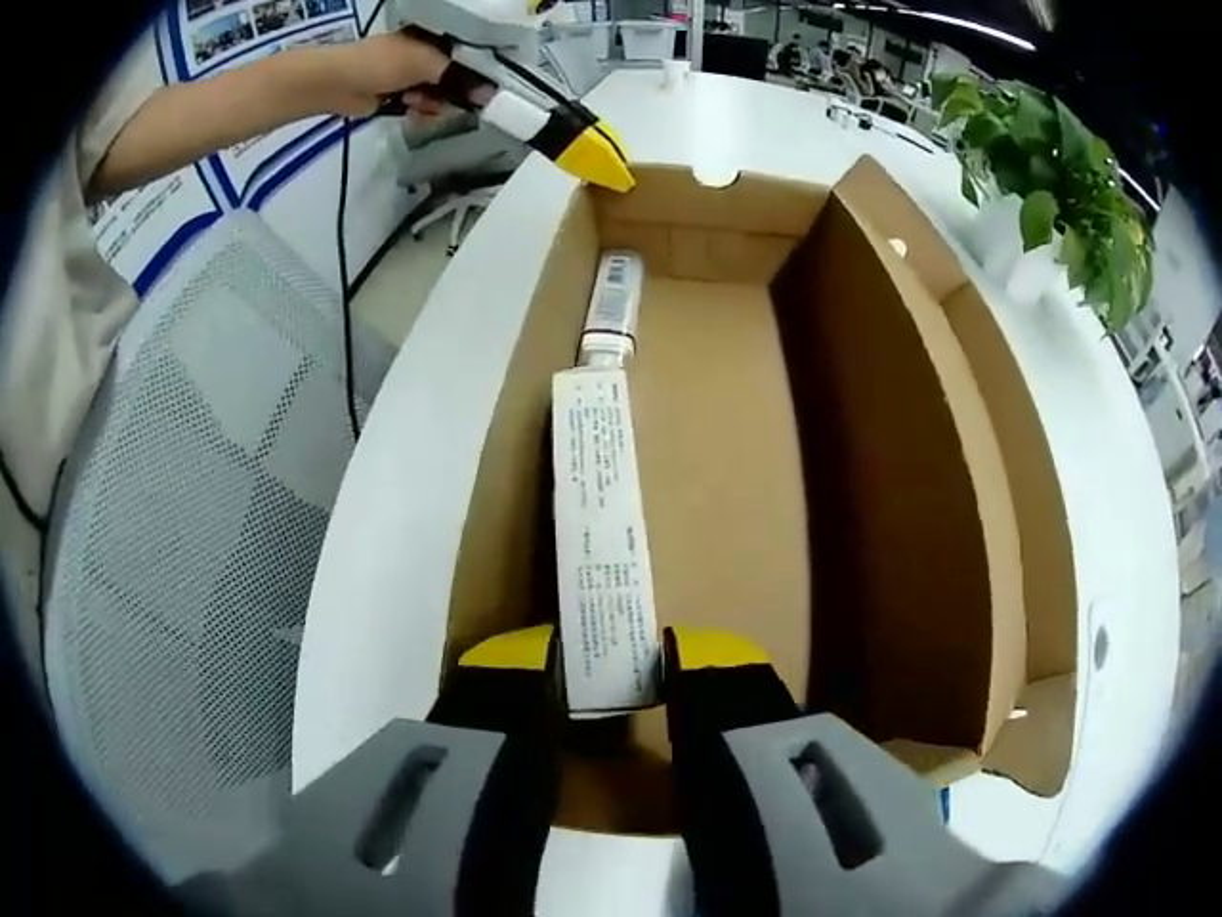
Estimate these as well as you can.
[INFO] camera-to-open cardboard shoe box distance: 138 mm
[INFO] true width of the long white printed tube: 27 mm
